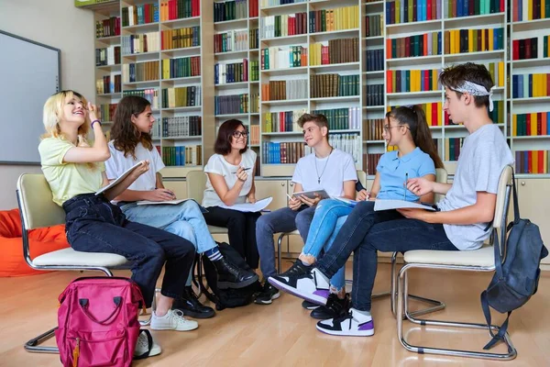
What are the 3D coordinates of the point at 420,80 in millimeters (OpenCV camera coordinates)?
(1289, -915, 4277)

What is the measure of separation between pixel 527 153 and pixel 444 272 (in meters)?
1.29

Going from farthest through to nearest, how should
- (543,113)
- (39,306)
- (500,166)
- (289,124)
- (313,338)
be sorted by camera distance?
(289,124)
(543,113)
(39,306)
(313,338)
(500,166)

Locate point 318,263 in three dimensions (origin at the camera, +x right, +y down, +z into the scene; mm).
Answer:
(200, 368, 2209)

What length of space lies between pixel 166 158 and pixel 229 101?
906 mm

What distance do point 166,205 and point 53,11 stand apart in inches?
136

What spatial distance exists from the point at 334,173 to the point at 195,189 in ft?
2.95

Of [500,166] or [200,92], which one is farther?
[200,92]

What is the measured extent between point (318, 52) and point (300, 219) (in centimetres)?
234

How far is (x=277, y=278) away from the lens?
2209 millimetres

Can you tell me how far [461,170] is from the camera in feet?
6.49

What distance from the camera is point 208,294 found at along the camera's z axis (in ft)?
8.92

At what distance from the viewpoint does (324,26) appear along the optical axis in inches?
177

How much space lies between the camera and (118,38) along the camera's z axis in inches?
216

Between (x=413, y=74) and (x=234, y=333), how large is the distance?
300 centimetres

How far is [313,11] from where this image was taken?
455 centimetres

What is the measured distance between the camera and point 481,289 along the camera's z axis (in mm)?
3148

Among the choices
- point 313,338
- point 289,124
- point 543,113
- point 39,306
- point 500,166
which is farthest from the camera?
point 289,124

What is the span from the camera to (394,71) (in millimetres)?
4324

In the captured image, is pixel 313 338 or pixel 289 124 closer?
pixel 313 338

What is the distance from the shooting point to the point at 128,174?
2.15m

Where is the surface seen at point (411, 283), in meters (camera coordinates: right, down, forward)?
(0.94, 0.69, 3.32)

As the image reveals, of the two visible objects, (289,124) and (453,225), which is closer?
(453,225)
